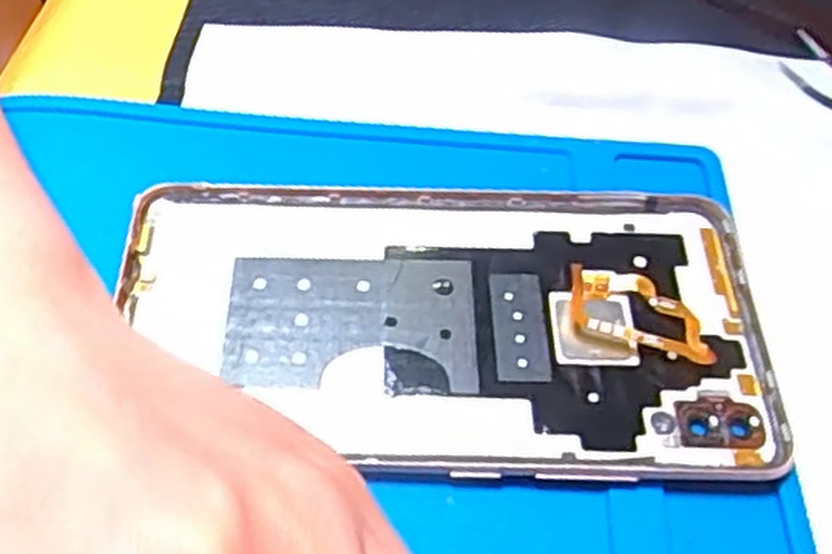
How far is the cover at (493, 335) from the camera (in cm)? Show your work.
Edges: (121, 313), (762, 330)
Actual size ≈ 15.4 cm
Apparent size = √((762 - 121)² + (330 - 313)²) = 641 px
Focal length ≈ 900 px
Depth = focal length · actual size / apparent size = 900 · 15.4 / 641 = 21.6 cm
